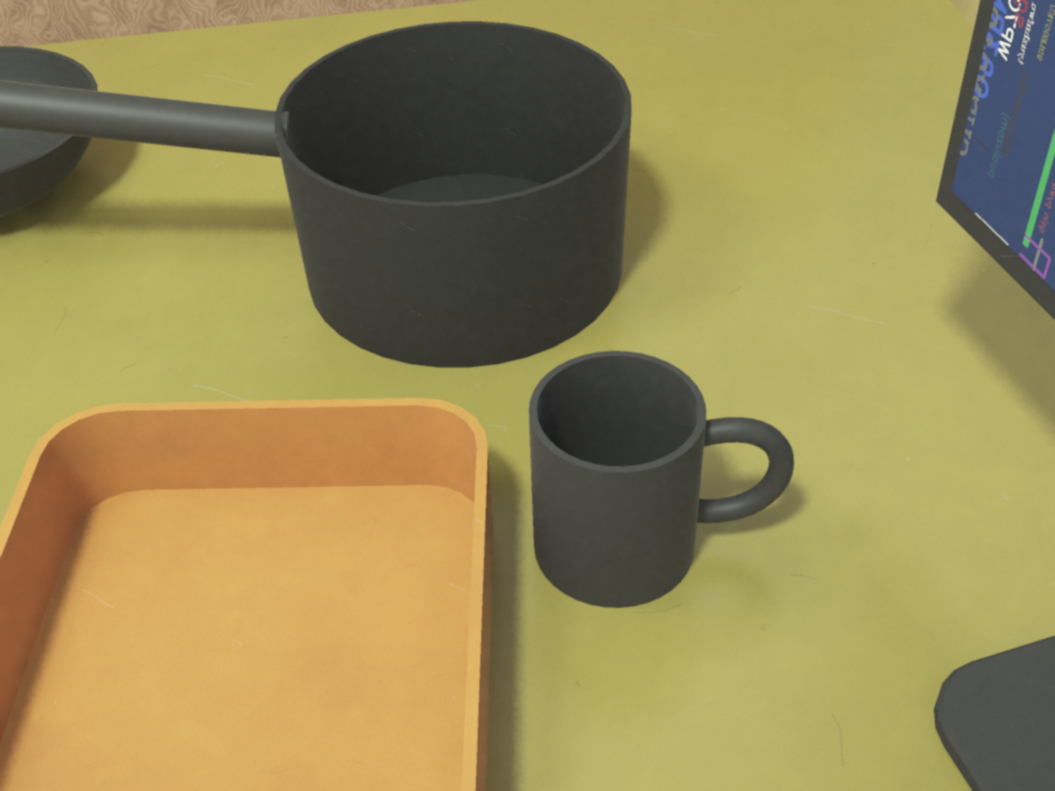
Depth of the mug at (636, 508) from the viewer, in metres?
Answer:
0.478
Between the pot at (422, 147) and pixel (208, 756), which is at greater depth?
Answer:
pot at (422, 147)
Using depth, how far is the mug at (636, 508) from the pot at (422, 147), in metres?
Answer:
0.321
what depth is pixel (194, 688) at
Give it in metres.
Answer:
0.490
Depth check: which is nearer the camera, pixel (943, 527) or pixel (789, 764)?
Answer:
pixel (789, 764)
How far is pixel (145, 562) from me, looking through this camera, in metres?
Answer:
0.537
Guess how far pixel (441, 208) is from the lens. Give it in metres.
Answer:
0.560
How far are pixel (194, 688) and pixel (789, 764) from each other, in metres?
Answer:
0.221
